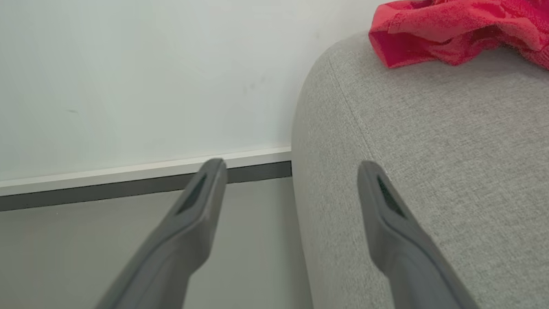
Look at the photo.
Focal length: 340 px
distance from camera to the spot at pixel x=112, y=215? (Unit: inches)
24 inches

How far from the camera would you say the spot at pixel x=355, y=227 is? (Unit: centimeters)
20 centimeters

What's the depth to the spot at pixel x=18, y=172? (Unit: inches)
24 inches

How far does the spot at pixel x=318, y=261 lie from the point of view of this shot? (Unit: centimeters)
25 centimeters

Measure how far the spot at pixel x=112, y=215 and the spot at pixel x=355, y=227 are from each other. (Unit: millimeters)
542 millimeters

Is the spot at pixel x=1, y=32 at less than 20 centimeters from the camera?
No

